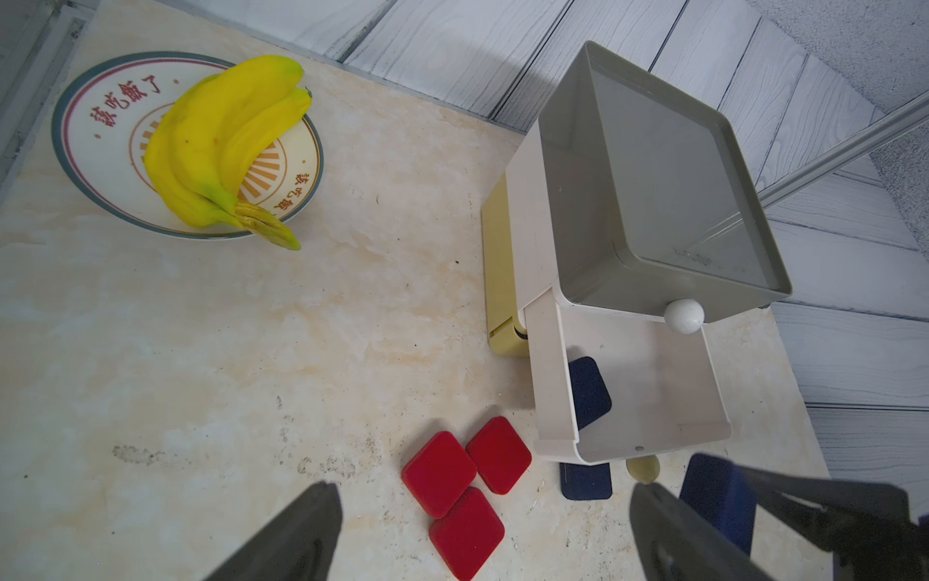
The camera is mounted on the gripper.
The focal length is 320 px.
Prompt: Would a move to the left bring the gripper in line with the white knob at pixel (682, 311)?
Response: no

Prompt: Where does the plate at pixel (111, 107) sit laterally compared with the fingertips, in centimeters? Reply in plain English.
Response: Measured left/right from the fingertips, the plate at pixel (111, 107) sits 33.2 cm left.

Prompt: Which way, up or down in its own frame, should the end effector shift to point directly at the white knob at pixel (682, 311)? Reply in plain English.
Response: To aim directly at the white knob at pixel (682, 311), the end effector must shift, in its own frame, down.

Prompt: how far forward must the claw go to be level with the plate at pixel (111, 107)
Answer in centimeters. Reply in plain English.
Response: The gripper's remaining advance to be level with the plate at pixel (111, 107) is 28.0 cm.

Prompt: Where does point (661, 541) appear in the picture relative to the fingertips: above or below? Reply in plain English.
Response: In the picture, point (661, 541) is below the fingertips.

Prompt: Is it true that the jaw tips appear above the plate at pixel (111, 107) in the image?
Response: No.

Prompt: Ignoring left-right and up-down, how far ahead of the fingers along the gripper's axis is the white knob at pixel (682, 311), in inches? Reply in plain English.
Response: The gripper's remaining advance to be level with the white knob at pixel (682, 311) is 6.7 in.

